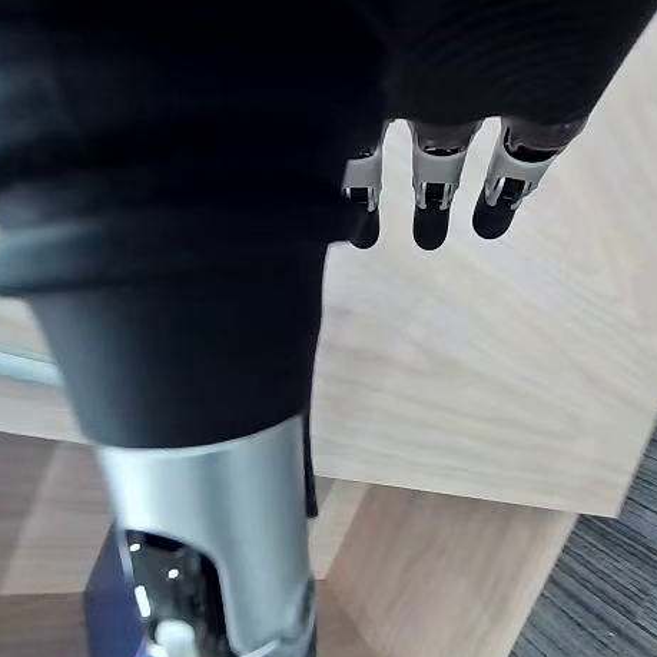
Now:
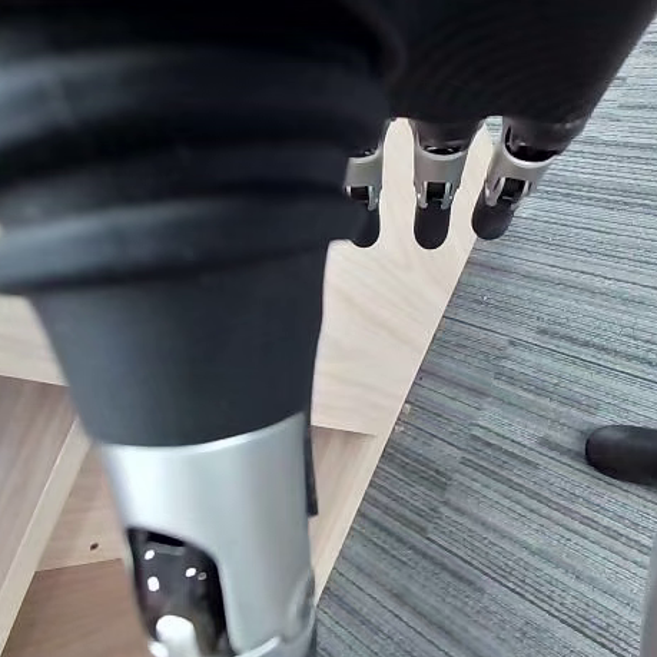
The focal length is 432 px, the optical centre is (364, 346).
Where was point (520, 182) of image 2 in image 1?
on the gripper
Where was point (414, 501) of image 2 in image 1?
[618, 578]
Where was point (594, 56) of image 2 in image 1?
on the gripper
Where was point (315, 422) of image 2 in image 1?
[514, 480]
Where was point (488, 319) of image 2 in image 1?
out of view
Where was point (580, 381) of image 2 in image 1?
out of view
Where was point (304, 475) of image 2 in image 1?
on the gripper
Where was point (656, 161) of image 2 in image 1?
out of view
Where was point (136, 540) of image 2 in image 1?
on the gripper
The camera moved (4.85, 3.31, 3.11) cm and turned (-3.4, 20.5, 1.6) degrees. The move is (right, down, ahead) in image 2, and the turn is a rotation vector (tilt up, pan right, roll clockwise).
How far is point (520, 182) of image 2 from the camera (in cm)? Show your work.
In image 1: it moves with the camera, so can't triangulate
Depth by eye ≈ 14.9 cm
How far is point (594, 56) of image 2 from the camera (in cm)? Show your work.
In image 1: it moves with the camera, so can't triangulate
Depth by eye ≈ 7.3 cm
